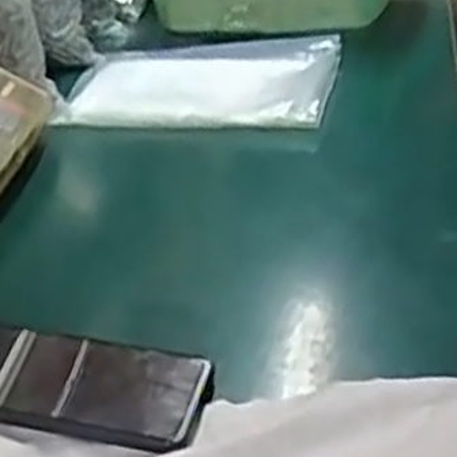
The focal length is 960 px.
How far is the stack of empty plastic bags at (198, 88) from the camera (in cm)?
95.4
